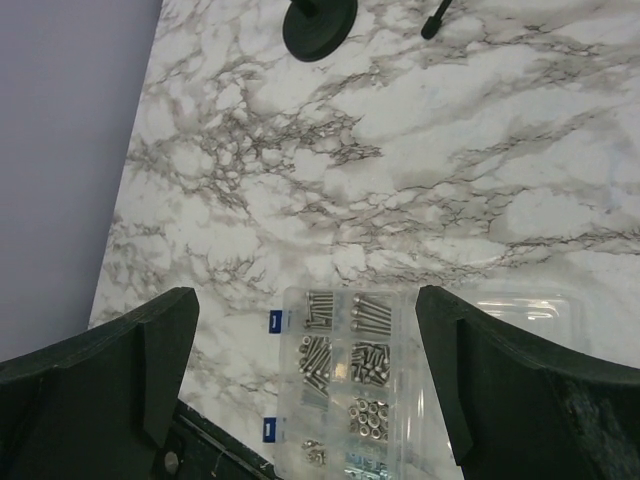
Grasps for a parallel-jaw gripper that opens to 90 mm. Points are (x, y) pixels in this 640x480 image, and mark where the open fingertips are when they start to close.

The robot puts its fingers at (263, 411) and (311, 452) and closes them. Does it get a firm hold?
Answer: Yes

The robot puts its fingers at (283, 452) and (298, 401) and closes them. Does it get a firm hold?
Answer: Yes

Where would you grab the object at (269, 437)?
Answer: [[285, 449], [298, 406]]

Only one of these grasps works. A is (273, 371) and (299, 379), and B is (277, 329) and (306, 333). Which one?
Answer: B

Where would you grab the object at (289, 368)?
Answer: [[279, 306], [305, 312]]

